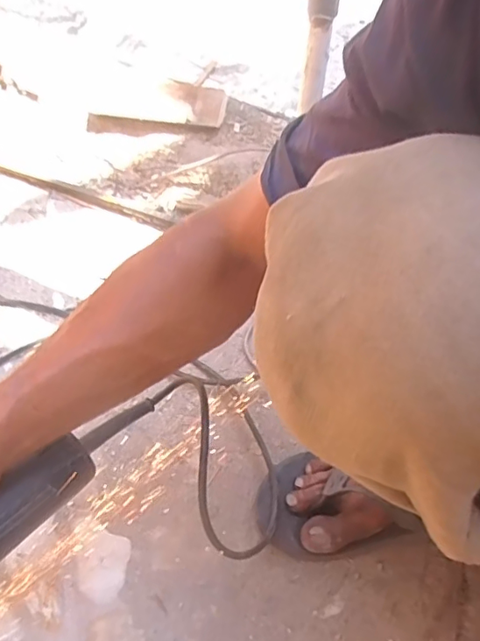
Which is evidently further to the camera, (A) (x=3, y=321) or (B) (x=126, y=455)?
(A) (x=3, y=321)

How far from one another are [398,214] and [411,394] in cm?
5.1

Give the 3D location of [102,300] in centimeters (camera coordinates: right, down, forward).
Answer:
(-9.2, -1.2, 35.3)

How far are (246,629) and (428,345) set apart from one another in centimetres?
42.7

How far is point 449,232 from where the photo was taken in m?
0.143

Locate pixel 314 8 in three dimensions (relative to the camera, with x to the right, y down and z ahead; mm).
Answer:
(67, -281, 509)

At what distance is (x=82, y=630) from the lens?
0.453m

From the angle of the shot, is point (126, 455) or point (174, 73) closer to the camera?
point (126, 455)

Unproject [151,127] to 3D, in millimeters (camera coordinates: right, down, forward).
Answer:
(-128, -275, 786)

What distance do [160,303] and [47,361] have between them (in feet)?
0.272

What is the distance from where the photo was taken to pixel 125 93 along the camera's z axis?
2.659 ft

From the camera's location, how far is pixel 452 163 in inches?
6.21

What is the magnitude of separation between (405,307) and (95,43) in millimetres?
883

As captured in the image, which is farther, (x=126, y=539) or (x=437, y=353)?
(x=126, y=539)

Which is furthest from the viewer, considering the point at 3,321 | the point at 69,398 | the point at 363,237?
the point at 3,321

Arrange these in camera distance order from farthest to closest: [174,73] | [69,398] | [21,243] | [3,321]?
[174,73] → [21,243] → [3,321] → [69,398]

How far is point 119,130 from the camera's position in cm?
80.0

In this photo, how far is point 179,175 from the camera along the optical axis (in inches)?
29.85

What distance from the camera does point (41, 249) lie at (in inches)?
28.09

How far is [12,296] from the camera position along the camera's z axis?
0.663 meters

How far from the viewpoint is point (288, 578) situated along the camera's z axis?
48.6cm

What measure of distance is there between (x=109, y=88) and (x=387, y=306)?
79.2 cm

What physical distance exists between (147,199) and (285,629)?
0.569 meters
